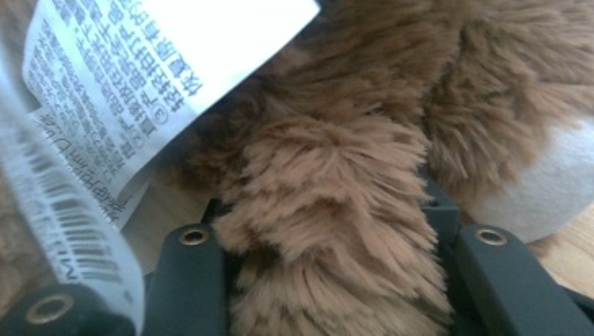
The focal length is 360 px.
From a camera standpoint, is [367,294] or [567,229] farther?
[567,229]

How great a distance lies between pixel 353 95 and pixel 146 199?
8.6cm

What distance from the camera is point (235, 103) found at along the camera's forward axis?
0.272 ft

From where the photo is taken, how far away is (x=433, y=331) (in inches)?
2.69

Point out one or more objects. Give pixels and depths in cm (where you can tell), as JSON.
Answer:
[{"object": "bear", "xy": [328, 232], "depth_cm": 7.0}, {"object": "white care label", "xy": [147, 53]}]

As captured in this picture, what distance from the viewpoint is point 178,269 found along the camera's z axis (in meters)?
0.063

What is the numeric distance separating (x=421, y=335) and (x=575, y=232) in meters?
0.096

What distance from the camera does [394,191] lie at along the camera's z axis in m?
0.074

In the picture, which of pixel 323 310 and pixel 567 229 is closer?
pixel 323 310

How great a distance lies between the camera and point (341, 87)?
0.256ft

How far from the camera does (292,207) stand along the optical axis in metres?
0.072

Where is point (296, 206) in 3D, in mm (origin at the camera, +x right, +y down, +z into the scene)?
(0, 8, 72)

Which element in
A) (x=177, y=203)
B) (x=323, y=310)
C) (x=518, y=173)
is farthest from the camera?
(x=177, y=203)

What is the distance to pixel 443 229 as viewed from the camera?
0.248 ft

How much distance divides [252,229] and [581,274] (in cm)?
11.5

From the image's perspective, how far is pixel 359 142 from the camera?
77mm

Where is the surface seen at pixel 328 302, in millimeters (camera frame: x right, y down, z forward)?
(6, 25, 65)

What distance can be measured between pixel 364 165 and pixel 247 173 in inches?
1.01
